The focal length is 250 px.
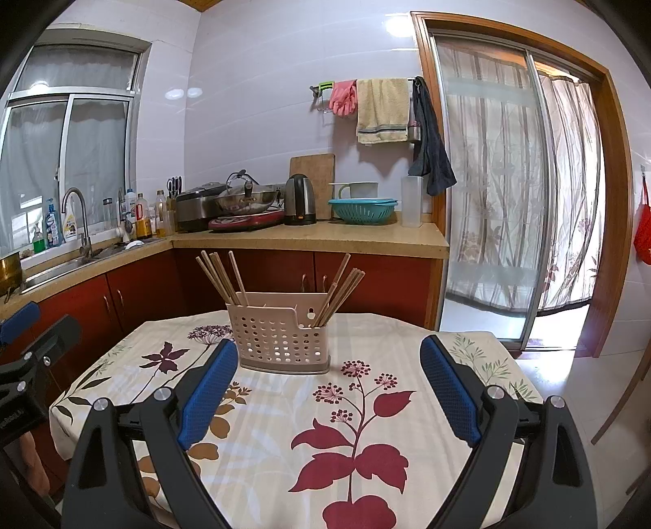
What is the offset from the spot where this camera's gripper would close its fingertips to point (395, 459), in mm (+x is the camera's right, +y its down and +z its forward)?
(89, 214, 132)

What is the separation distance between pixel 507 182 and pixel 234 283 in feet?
5.030

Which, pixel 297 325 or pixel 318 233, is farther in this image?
pixel 318 233

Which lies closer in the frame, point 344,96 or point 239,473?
point 239,473

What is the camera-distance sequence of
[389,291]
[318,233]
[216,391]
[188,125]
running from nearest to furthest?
[216,391] → [389,291] → [318,233] → [188,125]

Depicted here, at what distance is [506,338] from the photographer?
131.6 centimetres

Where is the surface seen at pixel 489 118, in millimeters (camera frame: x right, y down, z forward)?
(951, -923, 1028)

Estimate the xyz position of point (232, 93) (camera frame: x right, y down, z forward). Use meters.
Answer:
(-0.640, -1.208, 1.252)

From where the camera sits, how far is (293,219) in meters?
1.077

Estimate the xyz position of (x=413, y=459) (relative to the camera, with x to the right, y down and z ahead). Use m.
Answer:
(0.116, 0.251, 0.256)

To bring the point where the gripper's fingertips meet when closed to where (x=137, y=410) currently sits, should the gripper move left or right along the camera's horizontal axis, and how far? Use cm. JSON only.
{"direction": "left", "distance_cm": 6.7}

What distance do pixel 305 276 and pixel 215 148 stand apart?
125.0cm

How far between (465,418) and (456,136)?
152.9 centimetres

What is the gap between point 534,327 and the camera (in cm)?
120.5

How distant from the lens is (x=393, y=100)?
0.938 metres

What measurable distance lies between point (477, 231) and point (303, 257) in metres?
1.067

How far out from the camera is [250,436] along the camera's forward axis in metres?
0.305

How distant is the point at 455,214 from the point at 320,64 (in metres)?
1.171

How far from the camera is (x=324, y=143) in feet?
3.924

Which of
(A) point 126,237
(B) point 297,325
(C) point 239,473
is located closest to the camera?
(C) point 239,473

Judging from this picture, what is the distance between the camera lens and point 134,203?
3.663ft

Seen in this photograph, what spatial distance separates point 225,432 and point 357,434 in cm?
20.2

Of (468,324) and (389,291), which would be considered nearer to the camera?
(389,291)

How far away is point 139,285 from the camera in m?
0.831

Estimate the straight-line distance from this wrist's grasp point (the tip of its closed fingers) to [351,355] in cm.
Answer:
40.5

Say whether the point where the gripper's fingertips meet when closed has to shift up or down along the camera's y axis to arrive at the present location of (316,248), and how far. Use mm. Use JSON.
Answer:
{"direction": "up", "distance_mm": 115}

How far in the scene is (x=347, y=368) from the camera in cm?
46.6
